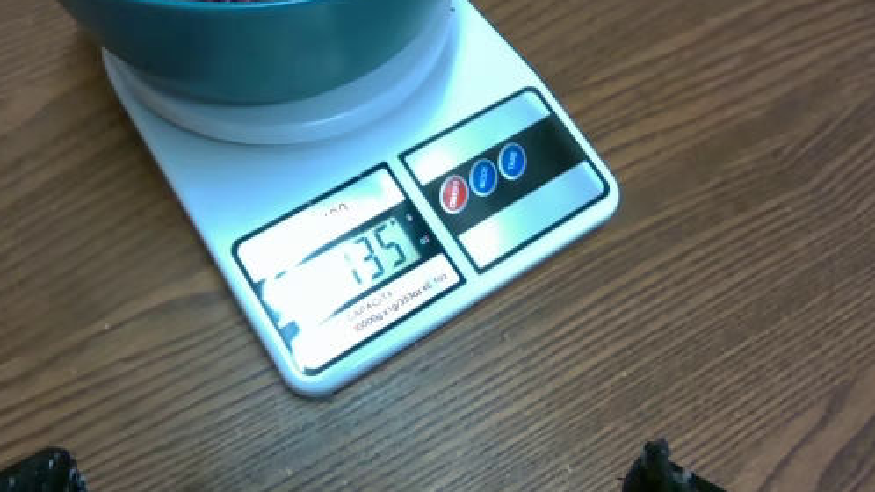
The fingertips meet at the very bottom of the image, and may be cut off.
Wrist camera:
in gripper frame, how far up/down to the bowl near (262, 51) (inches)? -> 2.4 inches up
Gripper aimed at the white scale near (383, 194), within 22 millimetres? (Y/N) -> Y
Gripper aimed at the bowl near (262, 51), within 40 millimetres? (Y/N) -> N
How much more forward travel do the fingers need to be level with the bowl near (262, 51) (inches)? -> 3.9 inches
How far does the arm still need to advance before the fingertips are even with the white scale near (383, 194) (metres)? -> 0.137 metres
